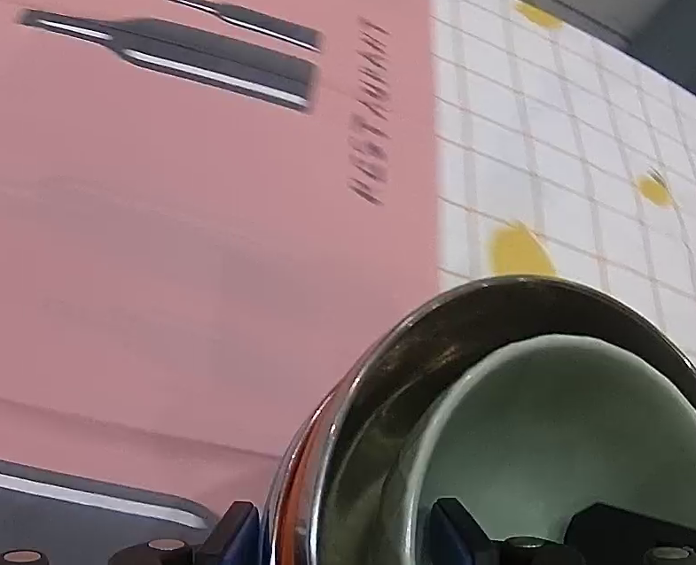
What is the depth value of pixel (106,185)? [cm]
about 28.8 cm
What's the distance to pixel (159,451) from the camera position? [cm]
about 23.9 cm
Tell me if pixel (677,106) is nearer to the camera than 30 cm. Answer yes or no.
no
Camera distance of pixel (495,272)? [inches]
about 14.0 in
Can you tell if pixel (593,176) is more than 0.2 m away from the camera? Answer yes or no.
yes
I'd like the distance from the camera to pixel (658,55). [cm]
about 143.3 cm
